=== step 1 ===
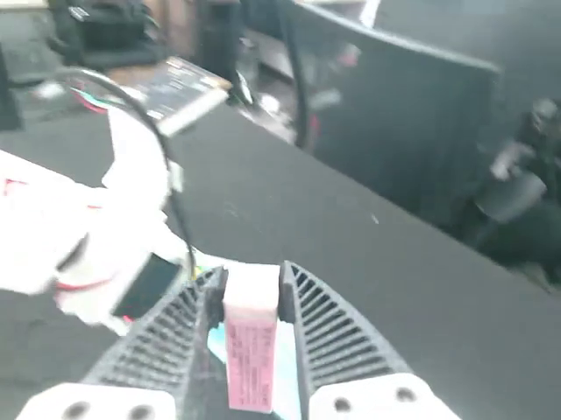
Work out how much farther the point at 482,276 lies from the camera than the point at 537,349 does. My estimate is 0.063 metres.
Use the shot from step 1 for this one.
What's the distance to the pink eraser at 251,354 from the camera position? I'd estimate 0.129 metres.
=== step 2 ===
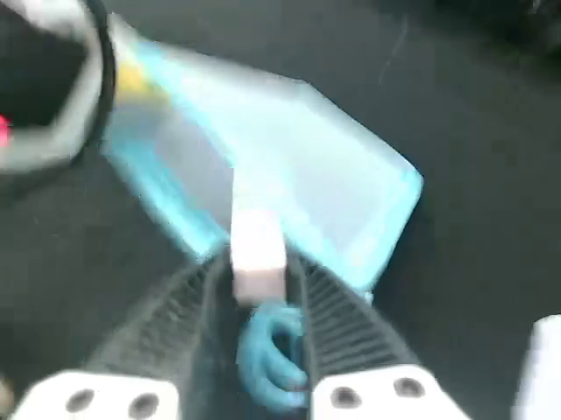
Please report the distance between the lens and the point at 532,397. The point at 532,397 sits about 0.229 metres away.
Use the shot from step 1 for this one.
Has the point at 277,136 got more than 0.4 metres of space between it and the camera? Yes.
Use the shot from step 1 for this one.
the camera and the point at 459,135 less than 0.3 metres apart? No.
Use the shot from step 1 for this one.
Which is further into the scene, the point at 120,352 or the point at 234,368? The point at 234,368 lies farther out.
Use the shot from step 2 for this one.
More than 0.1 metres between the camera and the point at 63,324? Yes.
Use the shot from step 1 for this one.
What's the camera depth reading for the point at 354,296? That's 0.400 metres.
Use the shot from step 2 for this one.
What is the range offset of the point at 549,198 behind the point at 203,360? By about 0.217 metres.
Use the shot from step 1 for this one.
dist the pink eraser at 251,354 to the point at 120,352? Looks like 0.053 metres.
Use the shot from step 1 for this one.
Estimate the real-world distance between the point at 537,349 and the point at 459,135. roughly 0.330 metres
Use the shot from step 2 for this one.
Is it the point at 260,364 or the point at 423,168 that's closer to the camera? The closer one is the point at 260,364.
